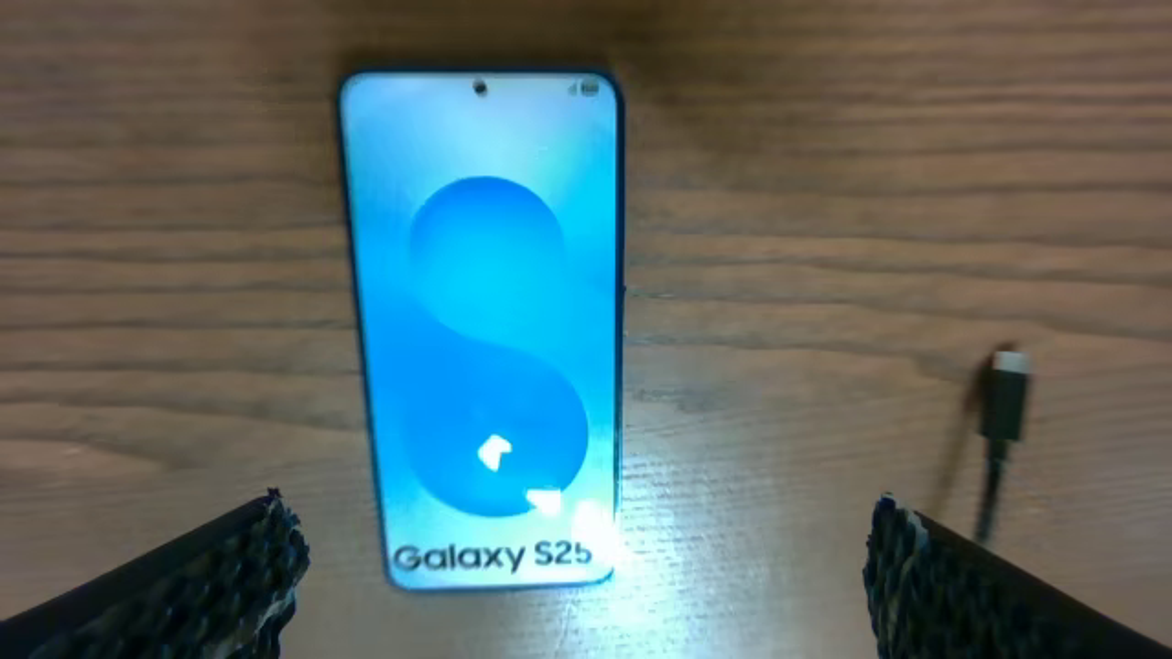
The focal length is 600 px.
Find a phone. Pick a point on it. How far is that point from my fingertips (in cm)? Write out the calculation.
Where the fingertips would meet: at (584, 540), depth ≈ 9.5 cm
Phone: at (482, 149), depth ≈ 15.6 cm
Forward = object depth − fingertip depth = 15.6 − 9.5 = 6.1 cm
Right of the fingertips ≈ -2.7 cm
Down from the fingertips ≈ -8.1 cm
Straight-line distance = √(forward² + right² + down²) = √(6.1² + (-2.7)² + (-8.1)²) = 10.5 cm
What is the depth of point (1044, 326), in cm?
19.3
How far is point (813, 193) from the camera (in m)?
0.176
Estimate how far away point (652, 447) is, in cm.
19.2
